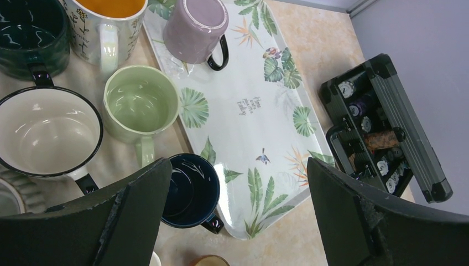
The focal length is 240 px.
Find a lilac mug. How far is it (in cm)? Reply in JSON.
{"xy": [196, 27], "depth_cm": 34.5}
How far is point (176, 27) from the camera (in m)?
0.363
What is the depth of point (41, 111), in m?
0.265
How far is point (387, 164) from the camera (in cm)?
58.6
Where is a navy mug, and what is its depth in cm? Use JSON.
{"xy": [192, 197], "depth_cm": 32.7}
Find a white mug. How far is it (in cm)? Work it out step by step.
Position in the image: (104, 35)
Endpoints: (105, 15), (105, 78)
Apparent span = 78 − 15 = 63 px
Actual span ≈ 6.8 cm
Depth = focal length × actual span / apparent span = 240 × 6.8 / 63 = 25.9 cm
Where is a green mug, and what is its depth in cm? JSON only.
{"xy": [140, 99], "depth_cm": 36.1}
